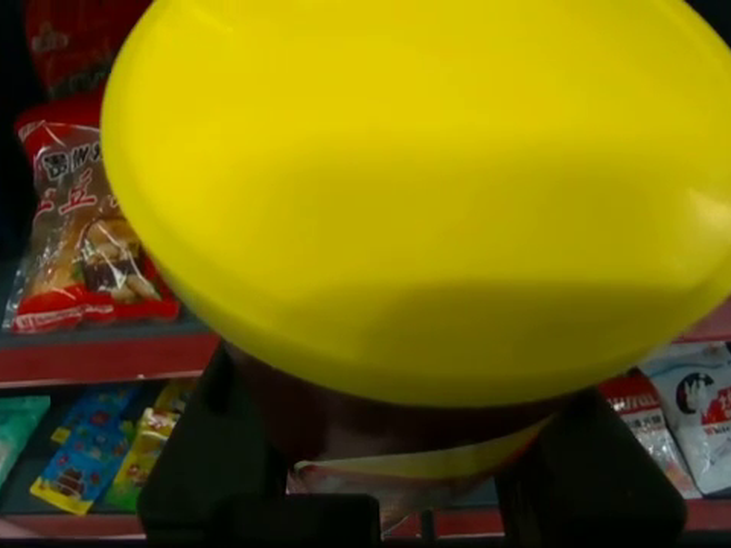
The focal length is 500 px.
Along the camera's viewing axis, the spot at pixel (128, 489) is 703 millimetres out.
The spot at pixel (44, 468) sits 759 millimetres from the camera.
The spot at pixel (114, 41) is at a depth of 516 millimetres.
The image puts the spot at pixel (200, 358) at a depth of 400 millimetres.
Between the spot at pixel (724, 477) and the spot at pixel (67, 156), the one more in the foreground is the spot at pixel (67, 156).
In camera coordinates, the spot at pixel (55, 136) has a depth of 472 millimetres.
